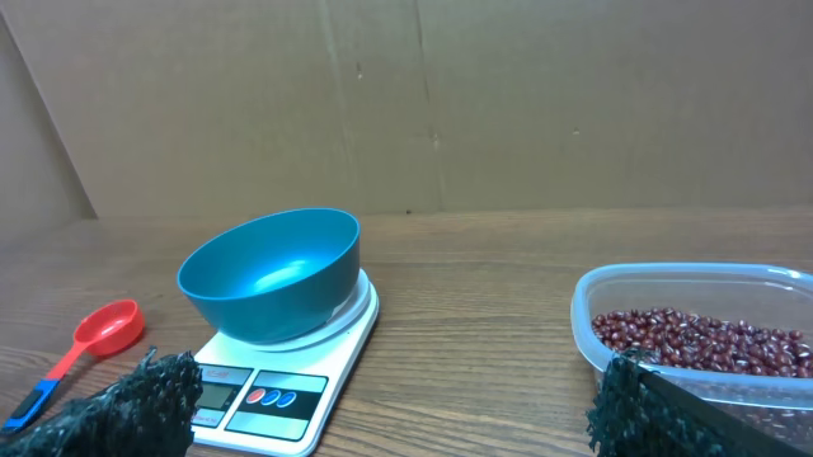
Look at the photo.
- Which side of the frame must the white scale seen at (272, 385) be shifted toward so it is in line with the gripper?
- right
- Which horizontal direction, as seen in the wrist camera image, should the blue bowl seen at (275, 306) be moved so it's aligned with the gripper?
- right
- The white scale seen at (272, 385) won't move. To reach it, does the blue bowl seen at (275, 306) go up or down in the image?
- down
